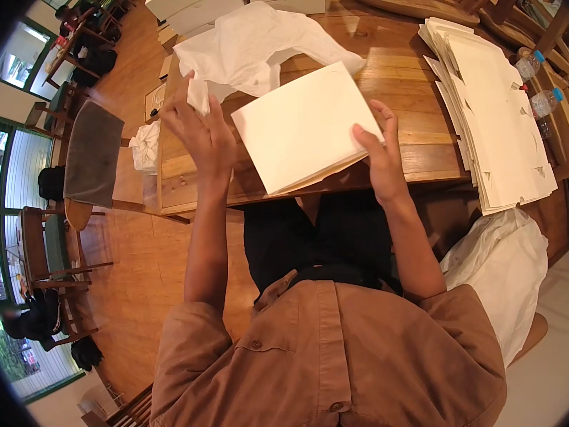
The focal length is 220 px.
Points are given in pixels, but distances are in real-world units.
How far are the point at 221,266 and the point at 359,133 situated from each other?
0.28 metres

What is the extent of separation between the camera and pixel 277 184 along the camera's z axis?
270mm

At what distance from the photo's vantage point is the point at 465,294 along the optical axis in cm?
25.5

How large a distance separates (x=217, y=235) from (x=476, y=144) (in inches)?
18.27

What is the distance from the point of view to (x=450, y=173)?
0.30 m

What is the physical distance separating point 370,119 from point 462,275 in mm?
426

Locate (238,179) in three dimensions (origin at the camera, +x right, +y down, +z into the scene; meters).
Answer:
(-0.078, -0.058, 0.367)

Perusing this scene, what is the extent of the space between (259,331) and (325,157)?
0.24 meters

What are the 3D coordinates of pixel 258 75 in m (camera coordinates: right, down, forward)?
(-0.040, -0.194, 0.266)

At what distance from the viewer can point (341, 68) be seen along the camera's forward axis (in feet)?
0.73

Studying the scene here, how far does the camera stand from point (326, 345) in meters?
0.23

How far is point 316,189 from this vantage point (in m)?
0.34

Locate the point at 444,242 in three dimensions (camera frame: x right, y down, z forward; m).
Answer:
(0.488, 0.092, 0.536)

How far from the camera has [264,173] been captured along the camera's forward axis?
0.27m

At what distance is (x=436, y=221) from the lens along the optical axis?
0.56 m

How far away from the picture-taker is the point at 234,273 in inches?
45.57

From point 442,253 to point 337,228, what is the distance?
0.35 meters

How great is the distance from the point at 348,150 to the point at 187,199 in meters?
0.29
